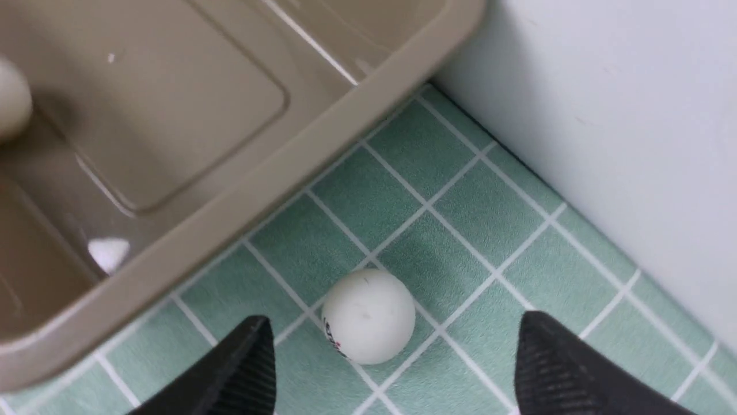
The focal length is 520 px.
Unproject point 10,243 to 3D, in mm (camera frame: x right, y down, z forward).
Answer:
(-148, 11, 210)

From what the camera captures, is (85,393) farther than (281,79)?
No

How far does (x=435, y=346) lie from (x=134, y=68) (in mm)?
211

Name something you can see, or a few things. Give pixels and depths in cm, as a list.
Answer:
- blurred white ball (11,97): 24.4 cm
- single table tennis ball (368,315): 20.7 cm

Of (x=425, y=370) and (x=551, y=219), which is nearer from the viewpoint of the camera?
(x=425, y=370)

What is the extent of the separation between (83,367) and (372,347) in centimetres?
12.8

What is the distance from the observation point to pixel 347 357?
21.2 cm

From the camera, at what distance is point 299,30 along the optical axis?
0.945 feet

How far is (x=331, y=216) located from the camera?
10.02 inches

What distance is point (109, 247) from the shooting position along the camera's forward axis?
0.802 ft

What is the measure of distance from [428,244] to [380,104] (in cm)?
9.5

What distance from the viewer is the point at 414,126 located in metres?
0.272

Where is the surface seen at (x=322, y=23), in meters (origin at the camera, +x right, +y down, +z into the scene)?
(-0.030, -0.103, 0.279)

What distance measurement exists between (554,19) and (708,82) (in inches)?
2.35

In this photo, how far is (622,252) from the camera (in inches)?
9.96

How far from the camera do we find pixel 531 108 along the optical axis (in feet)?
0.831

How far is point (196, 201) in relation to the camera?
0.832 ft

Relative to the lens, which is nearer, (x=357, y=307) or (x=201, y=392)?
(x=201, y=392)
